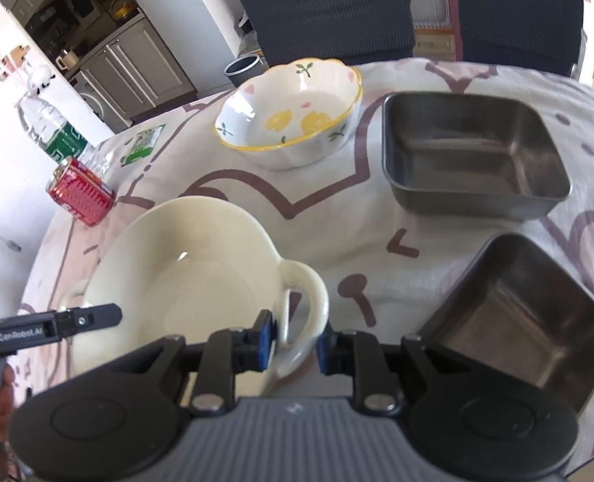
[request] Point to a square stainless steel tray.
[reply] (473, 150)
